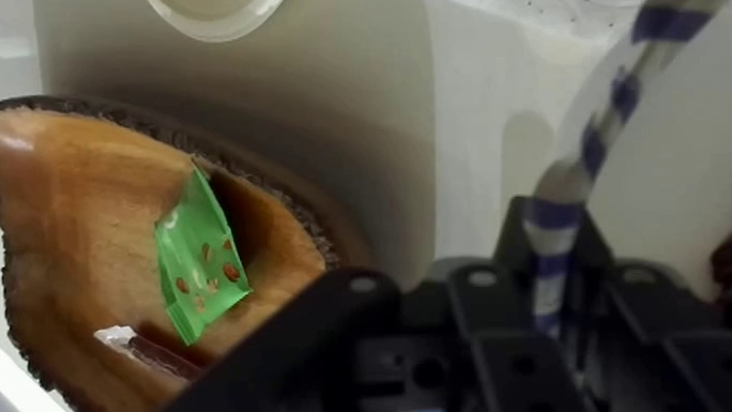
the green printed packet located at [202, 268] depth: 49.8 centimeters
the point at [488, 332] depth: 10.4 centimeters
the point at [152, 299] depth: 59.8 centimeters
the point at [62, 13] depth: 63.7 centimeters
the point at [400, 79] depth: 39.4 centimeters
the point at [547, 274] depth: 13.9 centimeters
